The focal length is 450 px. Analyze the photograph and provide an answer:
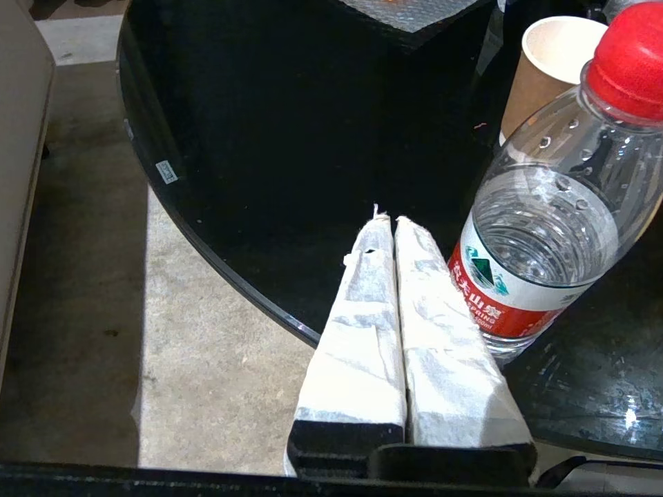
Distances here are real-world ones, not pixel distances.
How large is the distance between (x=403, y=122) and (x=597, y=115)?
279 mm

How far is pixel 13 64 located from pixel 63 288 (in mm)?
367

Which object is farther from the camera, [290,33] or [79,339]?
[79,339]

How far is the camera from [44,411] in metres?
0.68

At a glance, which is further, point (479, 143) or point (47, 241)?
point (47, 241)

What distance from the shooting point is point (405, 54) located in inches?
18.02

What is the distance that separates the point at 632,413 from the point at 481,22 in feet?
1.39

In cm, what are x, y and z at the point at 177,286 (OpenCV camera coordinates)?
(-27.3, 6.8, 79.7)

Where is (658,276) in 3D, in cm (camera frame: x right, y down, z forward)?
(24.0, 2.1, 31.6)

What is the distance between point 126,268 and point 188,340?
0.631 ft

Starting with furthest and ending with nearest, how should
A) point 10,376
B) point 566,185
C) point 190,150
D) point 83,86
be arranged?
point 83,86 > point 10,376 > point 190,150 > point 566,185

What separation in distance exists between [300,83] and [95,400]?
57.7cm

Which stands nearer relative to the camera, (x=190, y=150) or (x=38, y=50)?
(x=190, y=150)

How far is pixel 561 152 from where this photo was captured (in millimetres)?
147

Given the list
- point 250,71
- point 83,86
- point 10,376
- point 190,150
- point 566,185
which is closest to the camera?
point 566,185

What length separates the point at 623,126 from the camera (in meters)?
0.13

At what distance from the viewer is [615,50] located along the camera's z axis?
4.76 inches

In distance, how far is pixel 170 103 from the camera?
41.4 cm

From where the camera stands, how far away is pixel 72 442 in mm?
661

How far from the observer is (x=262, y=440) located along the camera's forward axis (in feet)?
2.16

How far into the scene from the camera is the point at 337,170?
37.3 centimetres

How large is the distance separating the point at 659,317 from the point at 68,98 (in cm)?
120.2

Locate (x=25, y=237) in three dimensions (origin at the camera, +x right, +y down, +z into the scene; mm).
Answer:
(-445, -16, 661)
